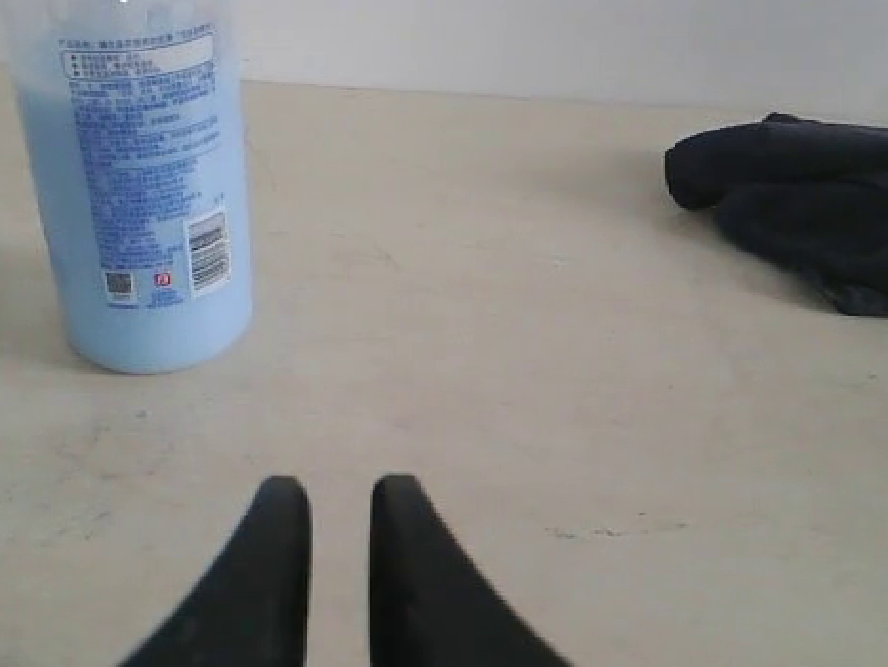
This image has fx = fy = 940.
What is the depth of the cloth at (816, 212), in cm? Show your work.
Actual span: about 8.4 cm
Opposite edges: (808, 287), (827, 122)
Span in the image = sqrt((827 - 808)^2 + (287 - 122)^2) = 166 px
Depth = focal length * actual span / span in the image = 940 * 8.4 / 166 = 47.6 cm
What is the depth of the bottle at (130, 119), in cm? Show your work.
Actual span: about 8.3 cm
Opposite edges: (24, 133), (241, 105)
Span in the image = sqrt((241 - 24)^2 + (133 - 105)^2) = 219 px
Depth = focal length * actual span / span in the image = 940 * 8.3 / 219 = 35.6 cm
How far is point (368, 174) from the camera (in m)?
0.575
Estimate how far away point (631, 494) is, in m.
0.358
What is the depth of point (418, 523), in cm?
10.3
